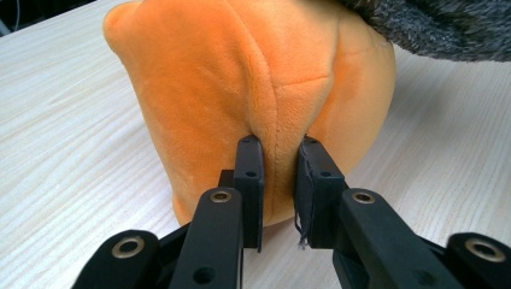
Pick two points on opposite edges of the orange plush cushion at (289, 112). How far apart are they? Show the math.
Physical span ≈ 10.8 cm
Endpoints: (142, 112), (386, 112)
Span in the image = 386 - 142 = 244 px
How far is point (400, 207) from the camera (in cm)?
14.9
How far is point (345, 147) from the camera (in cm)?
11.5
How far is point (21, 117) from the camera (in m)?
0.213
